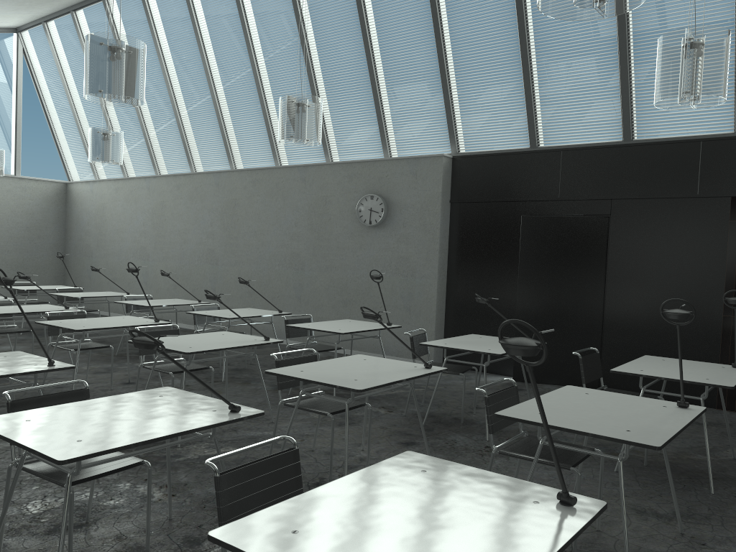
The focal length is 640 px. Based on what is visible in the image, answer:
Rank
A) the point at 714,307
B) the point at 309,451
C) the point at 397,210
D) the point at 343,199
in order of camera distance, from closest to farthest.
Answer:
the point at 309,451 → the point at 714,307 → the point at 397,210 → the point at 343,199

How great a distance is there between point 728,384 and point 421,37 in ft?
17.1

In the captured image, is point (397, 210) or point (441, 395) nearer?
point (441, 395)

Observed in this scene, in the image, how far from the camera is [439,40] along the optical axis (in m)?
7.24

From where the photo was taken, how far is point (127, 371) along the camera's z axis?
266 inches

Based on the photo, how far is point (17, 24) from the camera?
1181 centimetres

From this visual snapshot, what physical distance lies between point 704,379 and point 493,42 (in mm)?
4457

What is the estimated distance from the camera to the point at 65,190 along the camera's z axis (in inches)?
499

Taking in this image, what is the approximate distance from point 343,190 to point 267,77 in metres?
2.08

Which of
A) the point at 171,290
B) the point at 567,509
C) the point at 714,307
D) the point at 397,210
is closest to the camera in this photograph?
the point at 567,509

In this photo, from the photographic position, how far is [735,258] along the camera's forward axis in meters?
5.83

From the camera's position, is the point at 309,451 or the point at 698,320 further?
the point at 698,320

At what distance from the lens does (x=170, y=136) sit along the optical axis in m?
10.7

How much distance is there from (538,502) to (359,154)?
7.05 metres

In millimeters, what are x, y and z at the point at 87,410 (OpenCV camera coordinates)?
(-1177, 562, 2672)

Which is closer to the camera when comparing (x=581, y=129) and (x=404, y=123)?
(x=581, y=129)

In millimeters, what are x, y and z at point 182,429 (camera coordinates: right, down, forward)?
(-712, 588, 2442)

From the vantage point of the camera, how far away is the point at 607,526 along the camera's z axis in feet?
10.8

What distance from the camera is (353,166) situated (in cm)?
828

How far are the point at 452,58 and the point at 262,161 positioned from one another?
3.50 metres

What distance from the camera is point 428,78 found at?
7525 millimetres

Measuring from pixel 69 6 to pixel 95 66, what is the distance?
8.53m

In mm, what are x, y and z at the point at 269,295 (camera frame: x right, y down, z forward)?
(-1431, 286, 9229)
